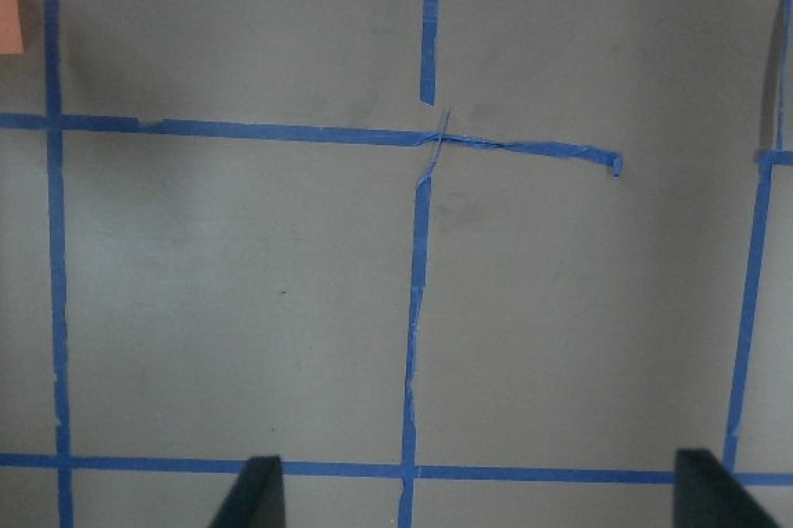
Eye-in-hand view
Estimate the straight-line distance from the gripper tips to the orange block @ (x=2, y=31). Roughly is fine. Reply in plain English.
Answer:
My estimate: 40cm.
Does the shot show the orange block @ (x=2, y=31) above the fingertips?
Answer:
Yes.
